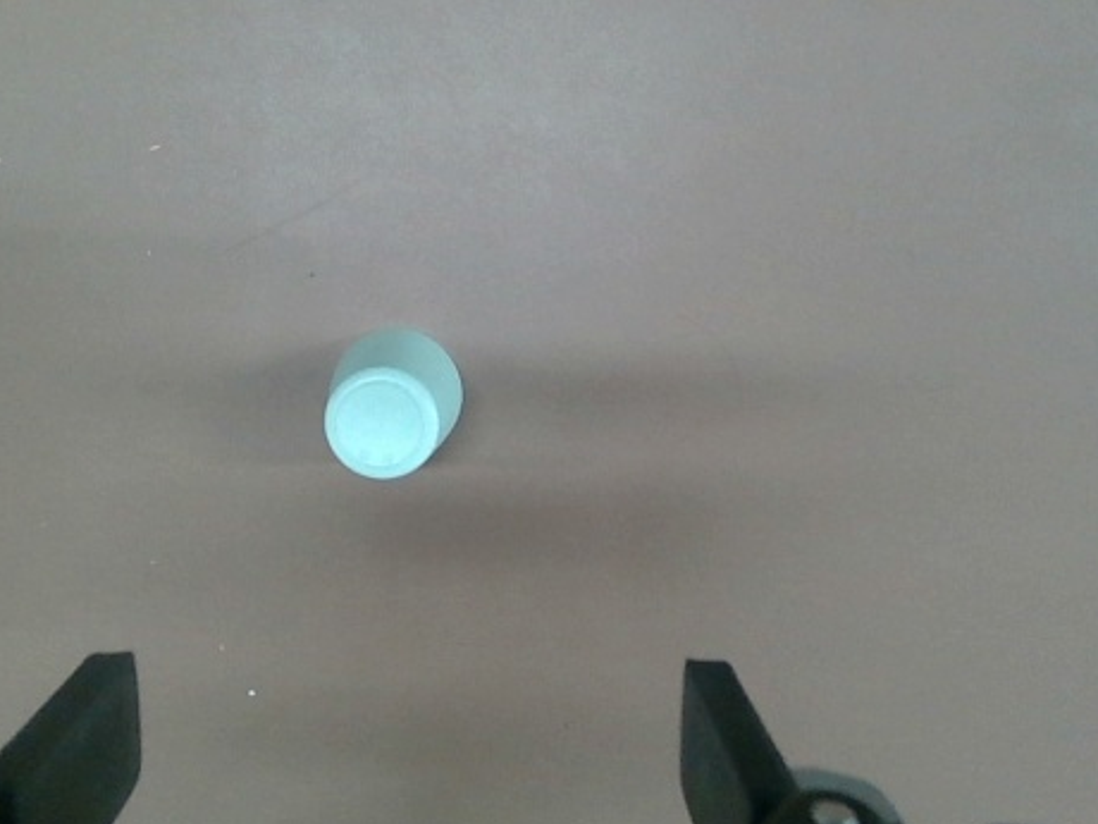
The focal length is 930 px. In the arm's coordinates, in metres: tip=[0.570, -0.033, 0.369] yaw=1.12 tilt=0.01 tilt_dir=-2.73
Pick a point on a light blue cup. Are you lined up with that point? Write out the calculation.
Light blue cup: at (397, 390)
Going straight down, the gripper lands at: (463, 383)
Gap right in the picture ≈ -0.029 m
Gap up in the picture ≈ 0.008 m
Picture right, in the arm's axes = (cos(yaw), sin(yaw)) = (cos(1.12), sin(1.12)) = (0.436, 0.900)
Picture up, in the arm's axes = (-sin(yaw), cos(yaw)) = (-0.900, 0.436)
Move = gap right * picture right + gap up * picture up = -0.029 * (0.436, 0.900) + 0.008 * (-0.900, 0.436) = (-0.020, -0.023) m
Goal = tip + move = (0.570, -0.033) + (-0.020, -0.023) = (0.550, -0.056) m
Distance to move = sqrt((-0.020)^2 + (-0.023)^2) = 0.030 m
Lined up (within 0.02 m)? 0.030 >= 0.02, so no
